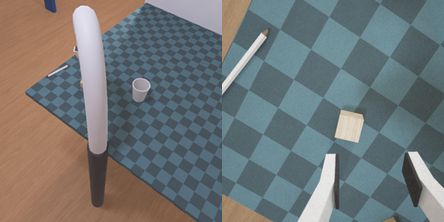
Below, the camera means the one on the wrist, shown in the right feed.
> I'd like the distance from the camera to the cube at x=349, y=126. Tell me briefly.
24.8 centimeters, roughly.
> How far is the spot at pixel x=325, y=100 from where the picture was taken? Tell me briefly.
Roughly 27.6 centimeters from the viewpoint.
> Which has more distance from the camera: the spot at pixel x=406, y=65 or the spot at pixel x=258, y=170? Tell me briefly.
It's the spot at pixel x=258, y=170.
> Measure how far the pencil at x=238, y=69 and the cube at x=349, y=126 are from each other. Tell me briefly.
approx 17.0 centimeters
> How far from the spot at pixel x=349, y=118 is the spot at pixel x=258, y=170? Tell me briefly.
The distance is about 17.2 centimeters.
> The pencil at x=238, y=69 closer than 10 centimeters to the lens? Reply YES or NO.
NO
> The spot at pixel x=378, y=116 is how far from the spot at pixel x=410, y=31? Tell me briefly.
Around 12.1 centimeters.
